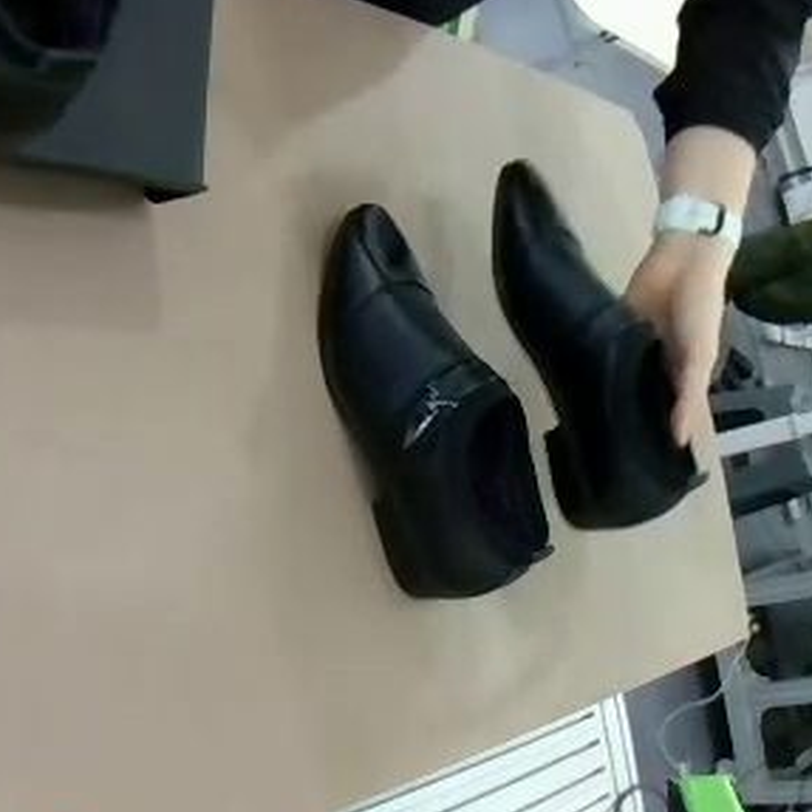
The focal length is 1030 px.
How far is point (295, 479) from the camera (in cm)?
63.1
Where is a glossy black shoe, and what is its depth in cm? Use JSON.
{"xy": [437, 422], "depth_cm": 62.0}
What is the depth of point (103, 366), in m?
0.54
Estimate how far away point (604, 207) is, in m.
0.97
